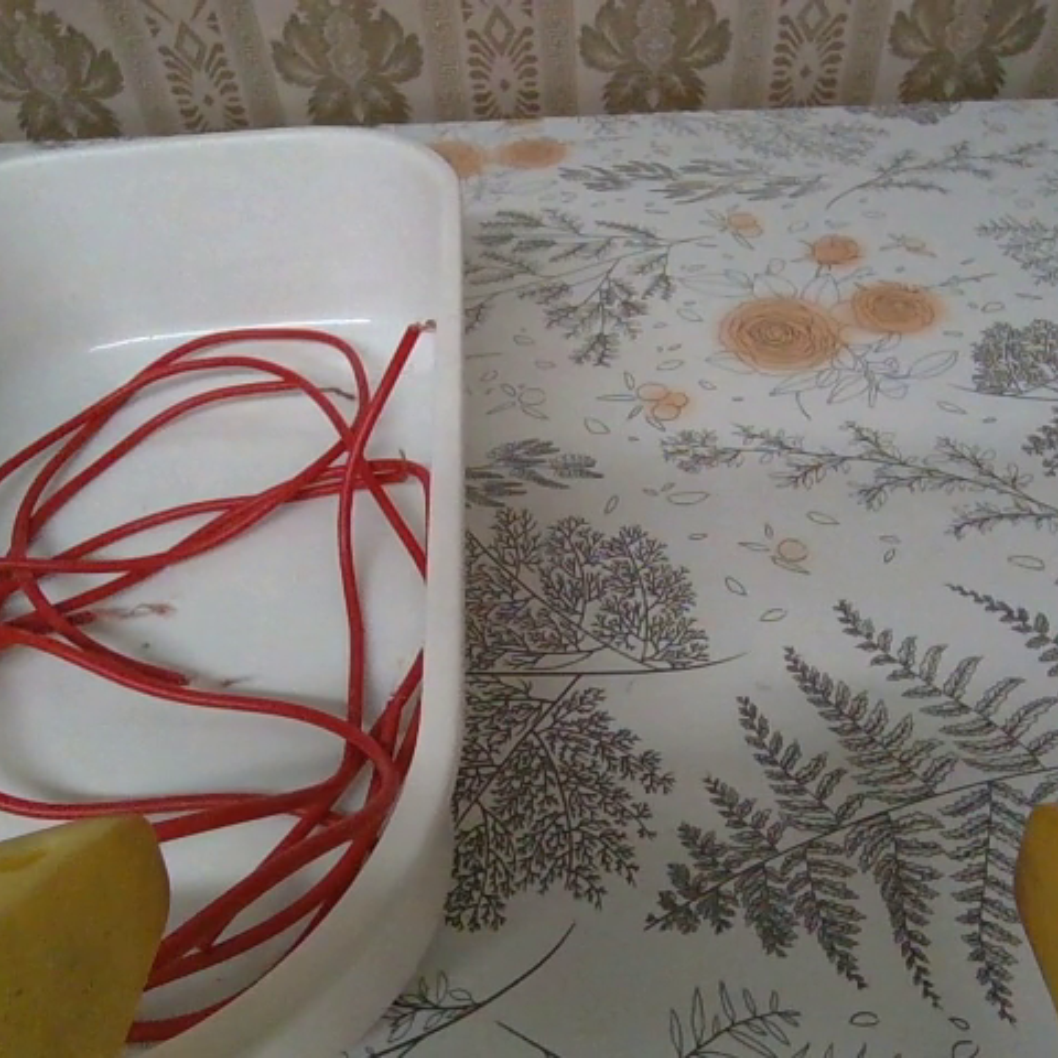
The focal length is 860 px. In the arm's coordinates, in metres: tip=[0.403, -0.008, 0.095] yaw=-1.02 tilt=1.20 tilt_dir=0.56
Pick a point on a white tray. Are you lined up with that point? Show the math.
White tray: at (34, 276)
Spot straight below the gripper: (609, 1038)
Gap right in the image ≈ -0.170 m
Gap up in the image ≈ 0.203 m
Image right, in the arm's axes = (cos(yaw), sin(yaw)) = (cos(-1.02), sin(-1.02)) = (0.523, -0.852)
Image up, in the arm's axes = (-sin(yaw), cos(yaw)) = (0.852, 0.523)
Move = gap right × image right + gap up × image up = -0.170 × (0.523, -0.852) + 0.203 × (0.852, 0.523) = (0.084, 0.251) m
Goal = tip + move = (0.403, -0.008) + (0.084, 0.251) = (0.487, 0.243) m
Distance to move = √(0.084² + 0.251²) = 0.265 m
Lined up (within 0.02 m)? 0.265 ≥ 0.02, so no
